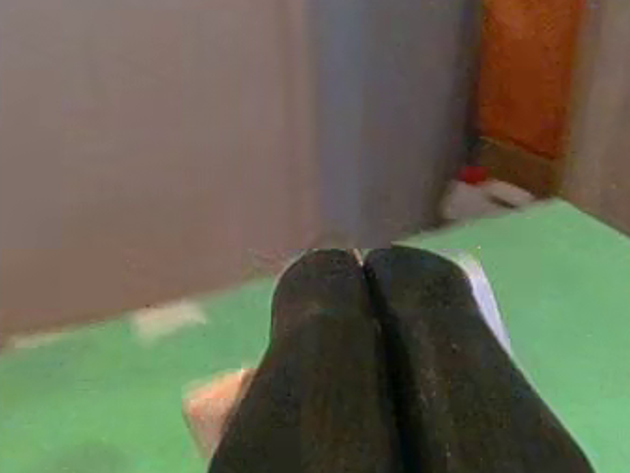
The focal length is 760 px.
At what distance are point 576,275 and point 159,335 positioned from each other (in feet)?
0.99

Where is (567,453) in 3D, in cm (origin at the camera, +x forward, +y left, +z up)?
(6.5, -2.1, -1.8)

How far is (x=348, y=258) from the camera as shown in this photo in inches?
3.72

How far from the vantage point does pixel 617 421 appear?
431mm

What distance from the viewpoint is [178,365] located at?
0.48m

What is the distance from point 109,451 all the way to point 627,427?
289 mm

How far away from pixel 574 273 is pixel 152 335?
307mm

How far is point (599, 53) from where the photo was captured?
0.91 m

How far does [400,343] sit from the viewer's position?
0.07 metres

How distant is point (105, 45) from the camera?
0.85m

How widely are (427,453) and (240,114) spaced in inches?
36.75

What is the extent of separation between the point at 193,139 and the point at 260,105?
0.334 ft

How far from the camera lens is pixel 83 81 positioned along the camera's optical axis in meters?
0.85

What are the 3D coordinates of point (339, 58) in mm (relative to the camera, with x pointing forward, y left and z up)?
(1029, -33, 240)

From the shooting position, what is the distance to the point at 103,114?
87.3cm

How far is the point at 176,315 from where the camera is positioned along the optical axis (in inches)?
20.82

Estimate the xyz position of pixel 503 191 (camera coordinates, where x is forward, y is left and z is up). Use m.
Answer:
(1.130, -0.279, 0.066)
